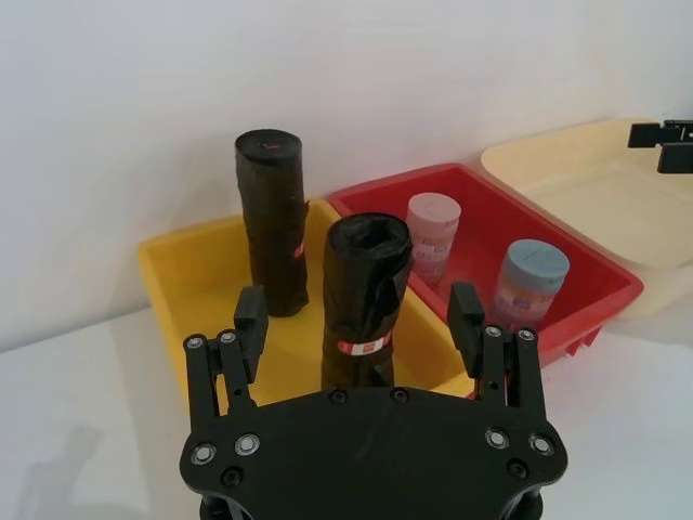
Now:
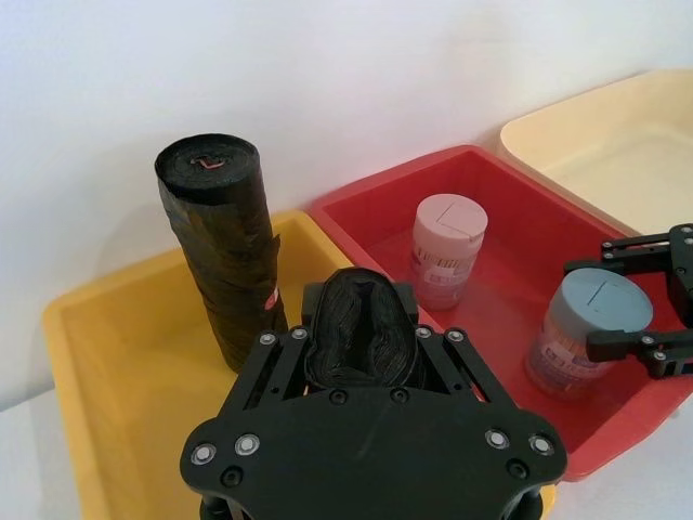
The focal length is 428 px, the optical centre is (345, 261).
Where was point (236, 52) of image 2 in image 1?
[289, 79]
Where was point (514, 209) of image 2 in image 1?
[488, 213]
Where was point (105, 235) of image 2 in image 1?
[185, 197]
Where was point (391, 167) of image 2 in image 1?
[392, 174]
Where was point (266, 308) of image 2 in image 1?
[295, 255]
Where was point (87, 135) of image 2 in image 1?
[189, 125]
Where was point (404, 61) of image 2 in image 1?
[405, 94]
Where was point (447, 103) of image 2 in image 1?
[438, 128]
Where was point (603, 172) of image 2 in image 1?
[571, 197]
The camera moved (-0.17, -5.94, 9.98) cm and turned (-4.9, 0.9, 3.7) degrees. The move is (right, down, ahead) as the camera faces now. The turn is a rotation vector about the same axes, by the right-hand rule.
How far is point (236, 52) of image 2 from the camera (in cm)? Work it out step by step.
Match in image 1: (289, 79)
Lens distortion: small
Corrected for the turn = (289, 79) rotated by (4.9, -0.9, -3.7) degrees = (266, 38)
Disparity in x = 266 - 236 = 30 px
Pixels from centre = 266 - 345 = -79 px
Depth = (focal length * move right - pixels from centre * move ahead) / disparity = (428 * (-0.17) - (-79) * 9.98) / 30 = (-72.76 - (-788.42)) / 30 = 715.66 / 30 = 23.9 cm
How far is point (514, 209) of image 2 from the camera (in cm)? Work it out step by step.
Match in image 1: (488, 213)
Lens distortion: small
Corrected for the turn = (488, 213) rotated by (4.9, -0.9, -3.7) degrees = (478, 167)
Disparity in y = 167 - 209 = -42 px
Pixels from centre = 167 - 261 = -94 px
Depth = (focal length * move down - pixels from centre * move ahead) / disparity = (428 * (-5.94) - (-94) * 9.98) / (-42) = (-2542.32 - (-938.12)) / (-42) = -1604.2 / (-42) = 38.2 cm
